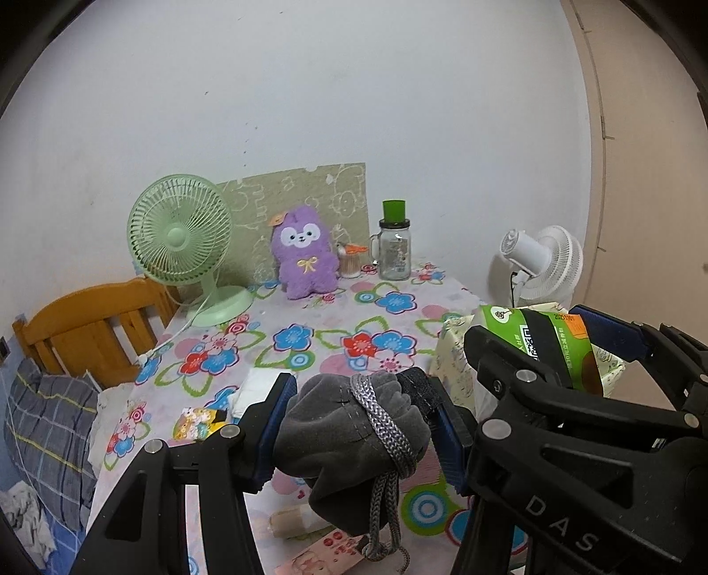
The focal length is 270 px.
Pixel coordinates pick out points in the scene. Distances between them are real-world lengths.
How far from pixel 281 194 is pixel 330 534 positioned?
2.244 feet

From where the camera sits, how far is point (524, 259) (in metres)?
0.70

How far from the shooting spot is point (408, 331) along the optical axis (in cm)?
46.7

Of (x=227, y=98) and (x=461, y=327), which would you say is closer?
(x=461, y=327)

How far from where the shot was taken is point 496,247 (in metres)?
0.86

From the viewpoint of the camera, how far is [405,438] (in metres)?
0.08

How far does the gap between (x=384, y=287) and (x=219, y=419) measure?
1.477 ft

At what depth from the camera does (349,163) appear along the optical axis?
0.63 metres

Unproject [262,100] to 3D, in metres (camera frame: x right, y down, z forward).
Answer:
(-0.233, -0.512, 0.493)

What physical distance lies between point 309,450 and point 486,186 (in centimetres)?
90.6

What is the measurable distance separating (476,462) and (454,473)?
16 millimetres

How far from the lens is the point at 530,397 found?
0.208ft

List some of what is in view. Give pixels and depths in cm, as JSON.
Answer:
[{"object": "grey fleece drawstring pouch", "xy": [354, 438], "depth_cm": 8.2}, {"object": "flower-print counter", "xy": [310, 336], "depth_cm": 47.5}]

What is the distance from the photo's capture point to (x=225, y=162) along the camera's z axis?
1.792 feet

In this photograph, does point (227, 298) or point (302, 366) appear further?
point (227, 298)

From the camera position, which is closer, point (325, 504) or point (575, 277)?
point (325, 504)

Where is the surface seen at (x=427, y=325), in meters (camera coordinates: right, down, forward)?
(0.126, 0.030, 0.477)

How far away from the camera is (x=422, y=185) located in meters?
0.70
